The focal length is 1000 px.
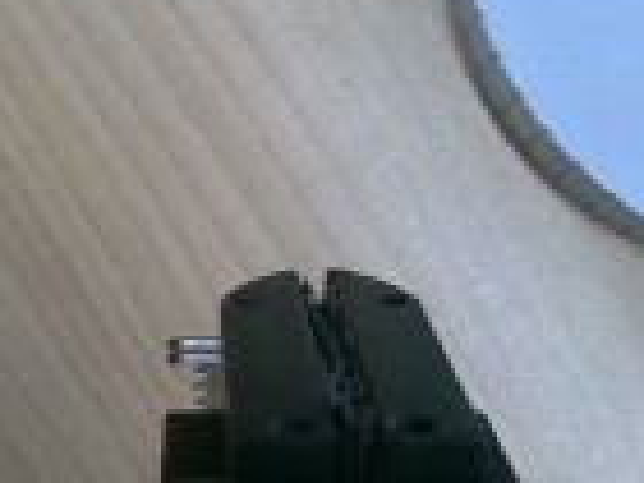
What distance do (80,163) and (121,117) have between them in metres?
0.015

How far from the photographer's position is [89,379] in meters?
0.227

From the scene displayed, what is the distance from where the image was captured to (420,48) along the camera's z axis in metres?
0.241

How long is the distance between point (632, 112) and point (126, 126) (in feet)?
0.375

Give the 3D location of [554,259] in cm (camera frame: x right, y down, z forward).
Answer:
(5.3, 0.5, 23.7)

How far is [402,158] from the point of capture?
23.8 cm

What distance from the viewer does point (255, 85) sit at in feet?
0.781

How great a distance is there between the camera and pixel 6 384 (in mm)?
226

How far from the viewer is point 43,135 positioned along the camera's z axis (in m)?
0.234

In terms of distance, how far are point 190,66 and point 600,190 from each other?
9.7 cm

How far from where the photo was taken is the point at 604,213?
0.234 m

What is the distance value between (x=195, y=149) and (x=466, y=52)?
0.067 m

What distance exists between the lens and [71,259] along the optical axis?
23.0 centimetres

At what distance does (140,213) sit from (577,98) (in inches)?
3.99

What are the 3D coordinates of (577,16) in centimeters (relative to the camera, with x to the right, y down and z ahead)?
(5.6, -5.0, 23.1)

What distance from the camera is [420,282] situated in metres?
0.234

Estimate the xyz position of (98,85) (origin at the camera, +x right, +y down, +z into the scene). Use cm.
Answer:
(-5.3, -3.7, 23.6)

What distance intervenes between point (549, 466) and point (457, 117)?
0.273ft
